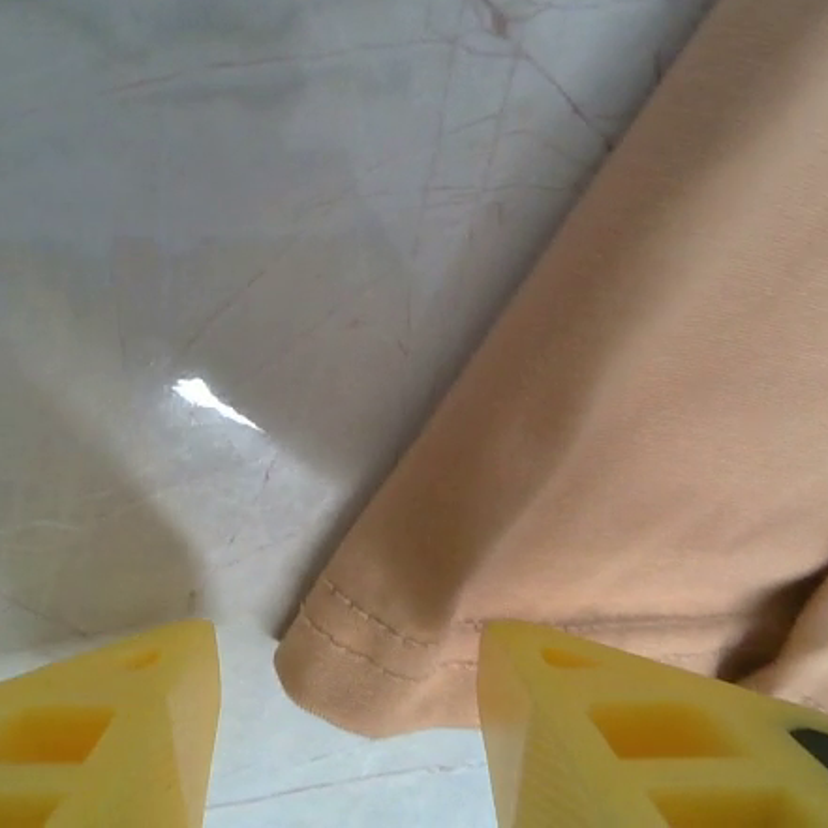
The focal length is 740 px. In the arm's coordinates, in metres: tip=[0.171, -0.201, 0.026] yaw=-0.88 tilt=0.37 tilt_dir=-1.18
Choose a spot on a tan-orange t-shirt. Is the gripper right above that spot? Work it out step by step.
Tan-orange t-shirt: pixel (691, 397)
Spot straight below the gripper: (329, 615)
Offset right in the image ≈ 0.051 m
Offset up in the image ≈ 0.024 m
Image right, in the arm's axes = (cos(yaw), sin(yaw)) = (cos(-0.88), sin(-0.88)) = (0.637, -0.771)
Image up, in the arm's axes = (-sin(yaw), cos(yaw)) = (0.771, 0.637)
Move = offset right × image right + offset up × image up = 0.051 × (0.637, -0.771) + 0.024 × (0.771, 0.637) = (0.051, -0.024) m
Goal = tip + move = (0.171, -0.201) + (0.051, -0.024) = (0.222, -0.225) m
Distance to move = √(0.051² + (-0.024)²) = 0.056 m
Lined up (within 0.02 m)? 0.056 ≥ 0.02, so no
